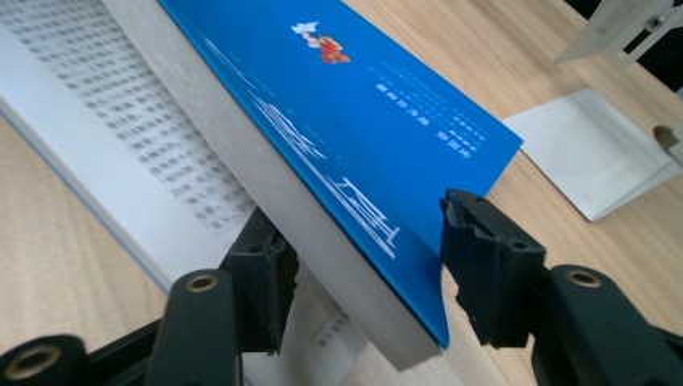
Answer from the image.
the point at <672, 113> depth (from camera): 0.32 m
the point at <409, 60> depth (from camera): 0.19 m
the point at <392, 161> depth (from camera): 0.13 m
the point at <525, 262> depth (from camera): 0.07 m
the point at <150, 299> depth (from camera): 0.12 m
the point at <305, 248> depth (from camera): 0.08 m
